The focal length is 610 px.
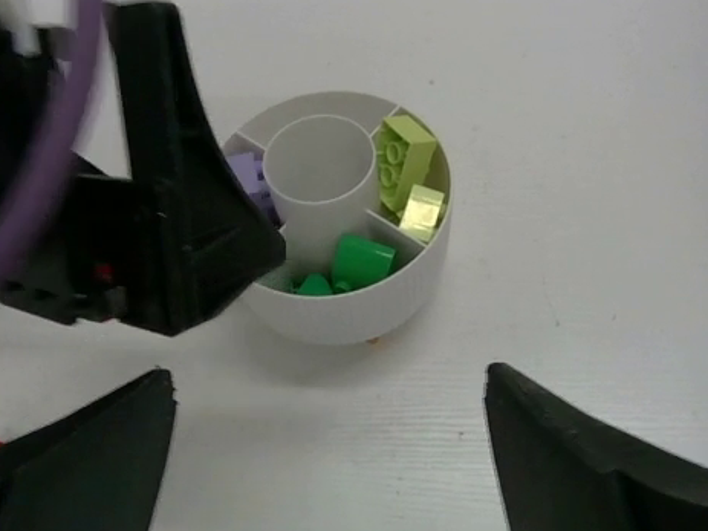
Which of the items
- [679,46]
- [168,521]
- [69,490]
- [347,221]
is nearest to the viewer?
[69,490]

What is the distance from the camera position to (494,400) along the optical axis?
139 millimetres

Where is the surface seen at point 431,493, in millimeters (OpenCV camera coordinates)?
(47, 137, 355)

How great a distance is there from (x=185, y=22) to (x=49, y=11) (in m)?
0.147

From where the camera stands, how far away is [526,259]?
42.6cm

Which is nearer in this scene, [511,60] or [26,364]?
[26,364]

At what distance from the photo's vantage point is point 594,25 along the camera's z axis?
20.94 inches

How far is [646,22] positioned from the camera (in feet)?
1.735

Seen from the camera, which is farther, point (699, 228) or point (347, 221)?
point (699, 228)

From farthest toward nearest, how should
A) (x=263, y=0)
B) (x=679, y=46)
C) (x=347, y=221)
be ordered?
(x=263, y=0)
(x=679, y=46)
(x=347, y=221)

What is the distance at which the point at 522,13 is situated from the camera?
54.7 centimetres

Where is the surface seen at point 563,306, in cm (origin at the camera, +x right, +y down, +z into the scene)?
(14.1, 2.8, 40.6)

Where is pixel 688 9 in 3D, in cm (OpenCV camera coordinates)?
(28.9, -22.0, 53.2)

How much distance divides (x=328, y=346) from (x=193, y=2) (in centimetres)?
38.5

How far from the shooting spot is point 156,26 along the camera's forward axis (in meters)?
0.177

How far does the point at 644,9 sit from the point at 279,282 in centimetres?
41.5

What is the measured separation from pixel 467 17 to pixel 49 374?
451mm

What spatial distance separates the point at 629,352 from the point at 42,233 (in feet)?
1.136

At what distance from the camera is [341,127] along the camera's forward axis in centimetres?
34.6

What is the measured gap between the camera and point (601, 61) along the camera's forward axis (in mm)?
510

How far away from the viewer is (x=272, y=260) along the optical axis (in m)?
0.258

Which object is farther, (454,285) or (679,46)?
(679,46)

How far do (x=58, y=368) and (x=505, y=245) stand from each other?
326 millimetres
